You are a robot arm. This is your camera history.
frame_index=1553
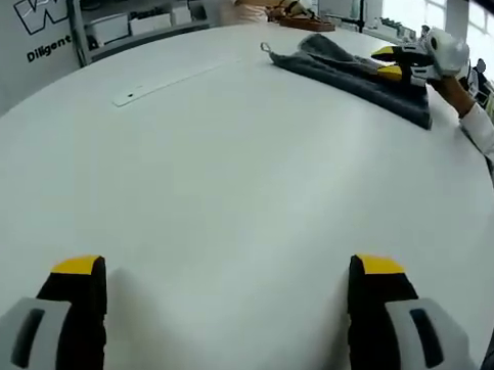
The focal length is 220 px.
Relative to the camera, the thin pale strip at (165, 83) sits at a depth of 33.9 centimetres.
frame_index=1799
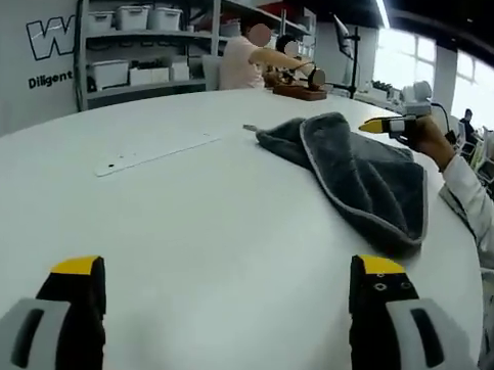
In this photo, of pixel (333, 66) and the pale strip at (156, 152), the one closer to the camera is the pale strip at (156, 152).
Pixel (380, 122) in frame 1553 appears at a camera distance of 25.3 centimetres.
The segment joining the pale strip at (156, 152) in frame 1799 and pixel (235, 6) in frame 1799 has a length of 297.0 centimetres.
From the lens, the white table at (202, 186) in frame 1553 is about 17.5 centimetres away.
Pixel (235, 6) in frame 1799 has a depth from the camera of 219.4 centimetres.
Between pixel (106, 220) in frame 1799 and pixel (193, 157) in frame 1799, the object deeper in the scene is pixel (193, 157) in frame 1799.
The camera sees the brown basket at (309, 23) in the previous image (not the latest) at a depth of 89.8 centimetres.
